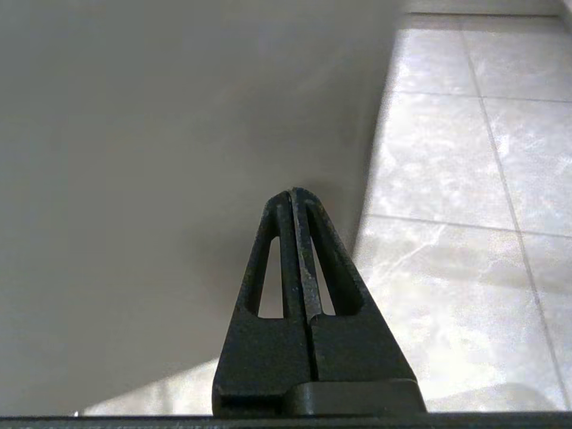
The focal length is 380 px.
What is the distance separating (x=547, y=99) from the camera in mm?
1376

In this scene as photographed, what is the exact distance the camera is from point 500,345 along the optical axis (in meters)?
0.81

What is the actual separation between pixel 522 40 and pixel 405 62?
19.32 inches

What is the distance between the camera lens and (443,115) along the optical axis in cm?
134.1

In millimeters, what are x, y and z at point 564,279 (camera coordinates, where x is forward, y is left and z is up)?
(915, -631, -149)

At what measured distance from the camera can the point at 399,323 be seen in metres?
0.84

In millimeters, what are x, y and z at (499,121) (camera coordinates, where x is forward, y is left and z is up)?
(1310, -696, 306)

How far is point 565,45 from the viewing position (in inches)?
61.83

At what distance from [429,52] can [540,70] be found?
1.316 ft

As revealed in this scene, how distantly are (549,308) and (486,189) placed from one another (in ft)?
1.20

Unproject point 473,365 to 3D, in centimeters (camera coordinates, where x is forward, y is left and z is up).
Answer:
(78.4, -36.9, -29.9)

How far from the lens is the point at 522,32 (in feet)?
5.39

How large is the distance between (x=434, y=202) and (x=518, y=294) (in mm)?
303

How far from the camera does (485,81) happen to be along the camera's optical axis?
1.47m

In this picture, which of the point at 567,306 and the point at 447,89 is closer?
the point at 567,306

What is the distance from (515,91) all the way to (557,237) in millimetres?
663

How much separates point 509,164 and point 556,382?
63.8cm

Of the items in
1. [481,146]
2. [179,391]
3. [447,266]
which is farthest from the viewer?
[481,146]

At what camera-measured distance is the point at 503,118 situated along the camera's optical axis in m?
1.32

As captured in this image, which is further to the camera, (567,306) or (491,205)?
(491,205)

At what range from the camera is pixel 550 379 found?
768 millimetres

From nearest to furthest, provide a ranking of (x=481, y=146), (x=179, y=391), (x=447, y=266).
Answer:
1. (x=179, y=391)
2. (x=447, y=266)
3. (x=481, y=146)
